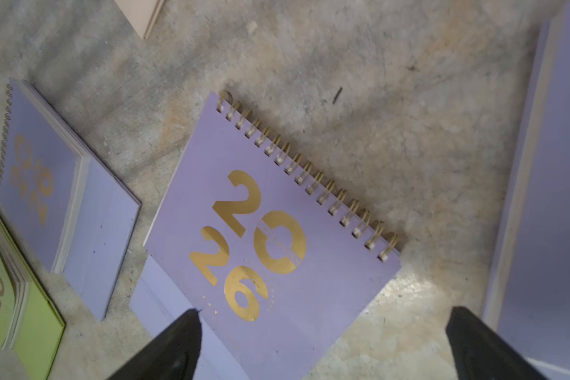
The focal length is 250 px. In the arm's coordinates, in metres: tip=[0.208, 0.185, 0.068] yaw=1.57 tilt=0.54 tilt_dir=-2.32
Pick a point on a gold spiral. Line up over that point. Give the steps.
Gold spiral: pixel (235, 105)
Going straight down, the gripper lands at: (356, 276)
Error right in the picture: about -0.087 m
Error up in the picture: about 0.092 m
Picture right, in the arm's axes = (cos(yaw), sin(yaw)) = (cos(1.57), sin(1.57)) = (0.001, 1.000)
Picture up, in the arm's axes = (-sin(yaw), cos(yaw)) = (-1.000, 0.001)
Move = error right * picture right + error up * picture up = -0.087 * (0.001, 1.000) + 0.092 * (-1.000, 0.001) = (-0.092, -0.087) m
Target = tip + move = (0.208, 0.185) + (-0.092, -0.087) = (0.116, 0.098) m
Distance to move = sqrt((-0.092)^2 + (-0.087)^2) = 0.127 m
Lined up before the move (within 0.02 m)? 0.127 >= 0.02, so no
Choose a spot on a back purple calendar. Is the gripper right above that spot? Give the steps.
Back purple calendar: pixel (265, 262)
Going straight down, the gripper lands at: (356, 276)
Error right in the picture: about -0.060 m
Error up in the picture: about -0.002 m
Picture right, in the arm's axes = (cos(yaw), sin(yaw)) = (cos(1.57), sin(1.57)) = (0.001, 1.000)
Picture up, in the arm's axes = (-sin(yaw), cos(yaw)) = (-1.000, 0.001)
Move = error right * picture right + error up * picture up = -0.060 * (0.001, 1.000) + (-0.002) * (-1.000, 0.001) = (0.002, -0.060) m
Target = tip + move = (0.208, 0.185) + (0.002, -0.060) = (0.210, 0.125) m
Distance to move = sqrt(0.002^2 + (-0.060)^2) = 0.060 m
Lined up (within 0.02 m)? 0.060 >= 0.02, so no
